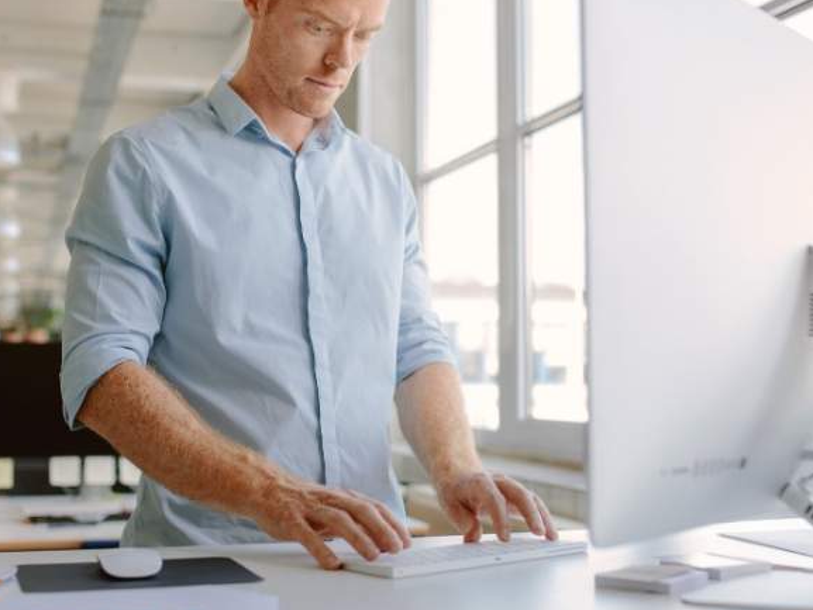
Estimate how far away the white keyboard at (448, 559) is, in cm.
125.2
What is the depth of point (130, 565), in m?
1.117
